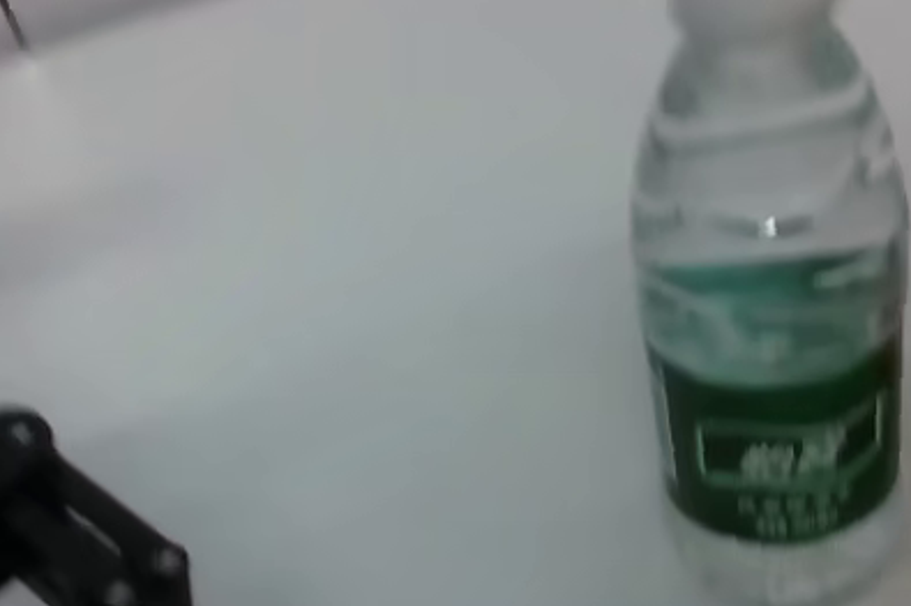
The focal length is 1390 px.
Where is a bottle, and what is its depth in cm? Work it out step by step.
Location: (766, 197)
Edge pixels: (633, 244), (905, 244)
Span in the image = 905 - 633 = 272 px
Real span ~ 5.7 cm
Distance = focal length * real span / span in the image = 1390 * 5.7 / 272 = 29.1 cm
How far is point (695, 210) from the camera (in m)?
0.29
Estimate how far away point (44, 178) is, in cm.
60.0
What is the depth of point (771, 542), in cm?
33.5
